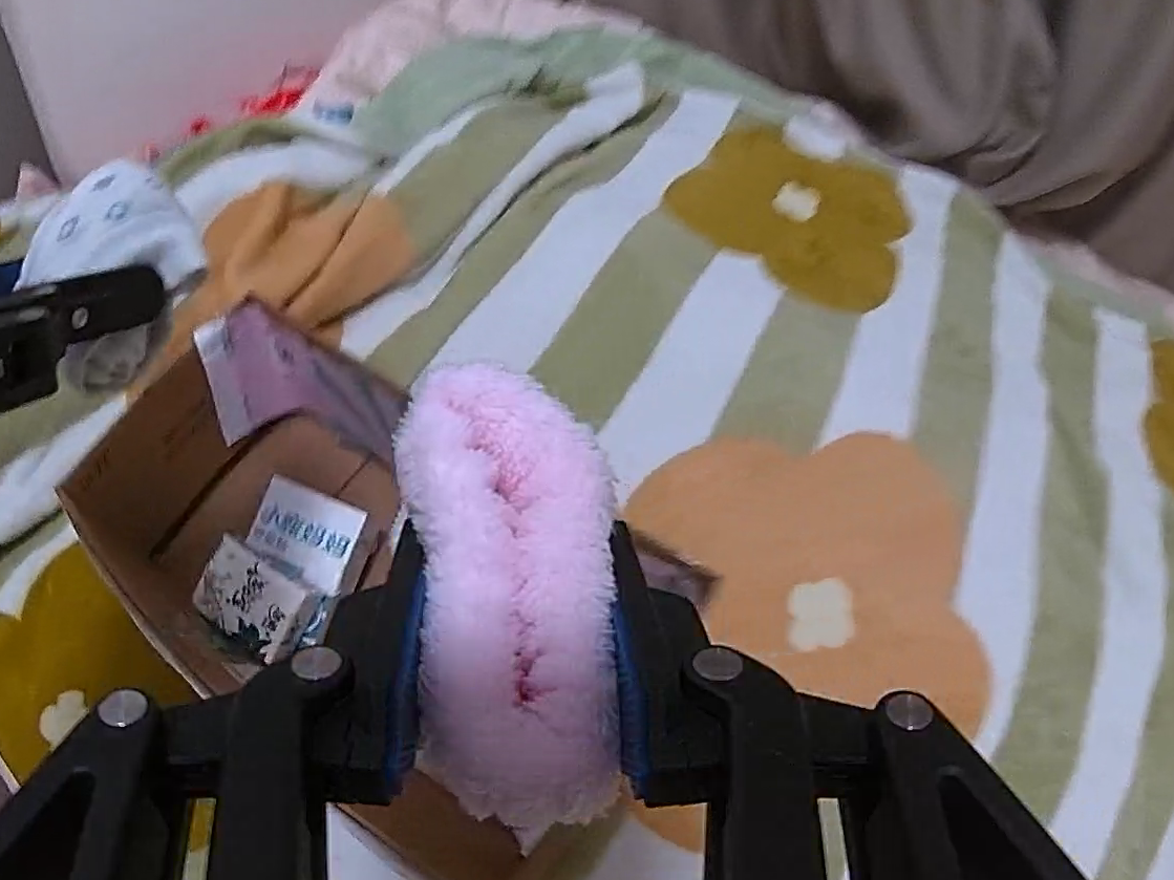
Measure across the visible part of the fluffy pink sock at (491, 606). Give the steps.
Physical size ≈ 3.0 cm
Edge pixels: (422, 611), (616, 598)
Size in pixels = √((616 - 422)² + (611 - 598)²) = 194 px
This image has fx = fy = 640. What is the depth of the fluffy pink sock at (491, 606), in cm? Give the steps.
Depth = focal length × physical size / size in pixels = 640 × 3.0 / 194 = 9.9 cm
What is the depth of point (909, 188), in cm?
59.4
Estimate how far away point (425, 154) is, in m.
0.56
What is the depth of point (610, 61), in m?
0.73
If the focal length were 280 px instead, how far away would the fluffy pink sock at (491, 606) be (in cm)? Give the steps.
Depth = focal length × physical size / size in pixels = 280 × 3.0 / 194 = 4.3 cm
